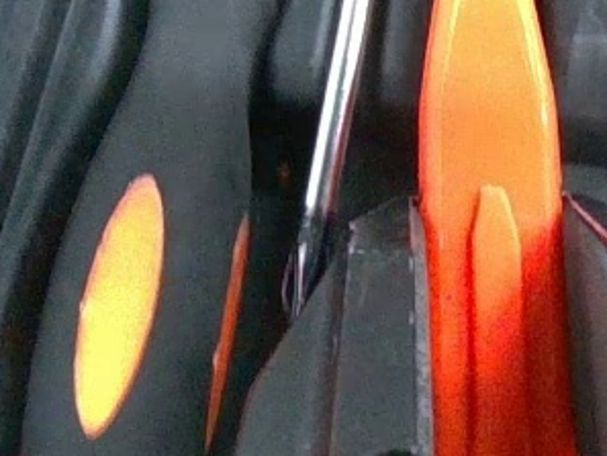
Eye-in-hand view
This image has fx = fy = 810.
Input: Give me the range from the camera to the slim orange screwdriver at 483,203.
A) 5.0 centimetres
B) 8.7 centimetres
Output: B
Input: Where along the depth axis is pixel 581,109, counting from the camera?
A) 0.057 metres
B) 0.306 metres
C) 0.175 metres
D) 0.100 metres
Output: D
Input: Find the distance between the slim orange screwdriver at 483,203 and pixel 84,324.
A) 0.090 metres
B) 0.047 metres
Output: B
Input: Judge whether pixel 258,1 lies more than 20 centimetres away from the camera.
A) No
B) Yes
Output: A
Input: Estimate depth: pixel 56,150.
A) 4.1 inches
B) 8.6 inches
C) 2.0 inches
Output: A
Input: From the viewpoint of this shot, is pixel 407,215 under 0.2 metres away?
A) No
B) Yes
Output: B
